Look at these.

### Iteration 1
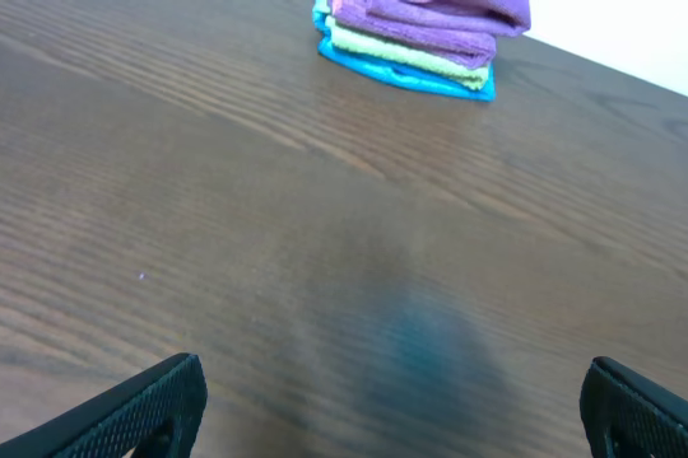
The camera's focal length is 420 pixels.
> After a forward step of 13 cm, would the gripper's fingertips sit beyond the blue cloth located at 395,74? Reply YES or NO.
NO
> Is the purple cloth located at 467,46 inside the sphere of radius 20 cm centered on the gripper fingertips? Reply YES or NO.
NO
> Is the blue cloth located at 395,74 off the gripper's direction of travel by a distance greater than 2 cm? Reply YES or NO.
YES

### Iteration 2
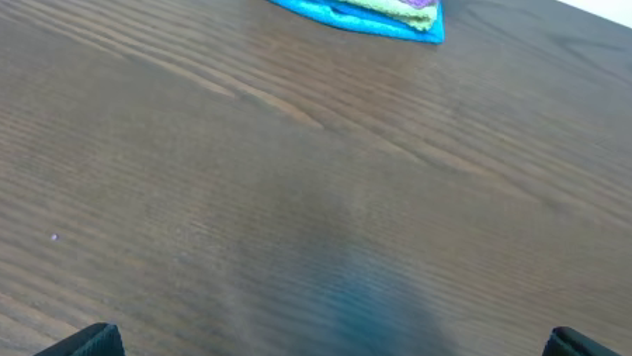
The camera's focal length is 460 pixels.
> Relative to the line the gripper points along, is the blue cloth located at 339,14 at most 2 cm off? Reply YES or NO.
NO
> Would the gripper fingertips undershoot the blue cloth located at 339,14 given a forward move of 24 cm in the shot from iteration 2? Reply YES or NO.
YES
